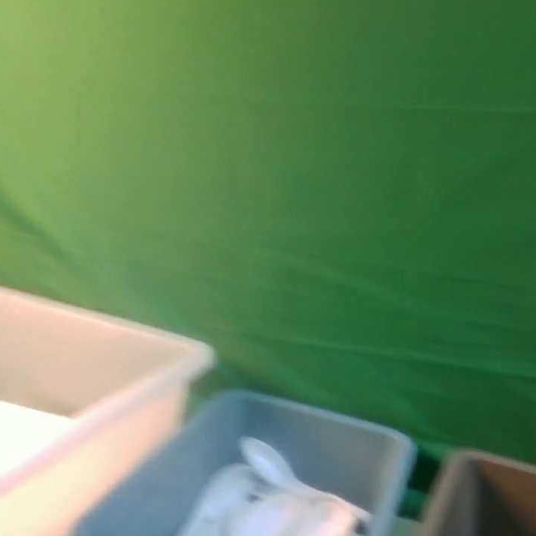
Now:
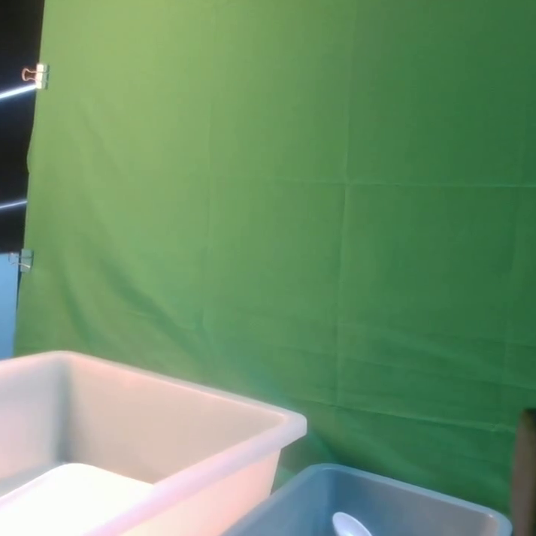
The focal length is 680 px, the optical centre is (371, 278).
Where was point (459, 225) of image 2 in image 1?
[364, 150]
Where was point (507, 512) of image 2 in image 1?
[413, 435]
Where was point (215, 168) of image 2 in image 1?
[97, 79]
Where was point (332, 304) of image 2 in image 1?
[234, 230]
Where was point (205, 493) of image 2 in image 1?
[105, 434]
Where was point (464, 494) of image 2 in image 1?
[369, 415]
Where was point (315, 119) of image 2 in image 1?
[207, 27]
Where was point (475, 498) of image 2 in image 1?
[380, 418]
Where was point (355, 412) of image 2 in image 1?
[261, 338]
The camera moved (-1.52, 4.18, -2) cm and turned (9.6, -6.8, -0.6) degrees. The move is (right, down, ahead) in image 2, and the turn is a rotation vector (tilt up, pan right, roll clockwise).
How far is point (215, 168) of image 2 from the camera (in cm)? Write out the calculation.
In image 1: (97, 79)
Lens distortion: small
With the camera's turn undone = (97, 79) rotated by (-9.6, 6.8, 0.6) degrees = (196, 201)
Disparity in y = 201 - 168 = 33 px
Pixels from centre = 201 - 278 = -77 px
Depth = (focal length * move down - pixels from centre * move ahead) / disparity = (680 * 4.18 - (-77) * (-2)) / 33 = (2842.4 - 154) / 33 = 2688.4 / 33 = 81.5 cm
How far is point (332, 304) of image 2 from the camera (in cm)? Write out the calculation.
In image 1: (234, 230)
Lens distortion: small
With the camera's turn undone = (234, 230) rotated by (-9.6, 6.8, 0.6) degrees = (316, 343)
Disparity in y = 343 - 304 = 39 px
Pixels from centre = 343 - 278 = 65 px
Depth = (focal length * move down - pixels from centre * move ahead) / disparity = (680 * 4.18 - 65 * (-2)) / 39 = (2842.4 - (-130)) / 39 = 2972.4 / 39 = 76.2 cm
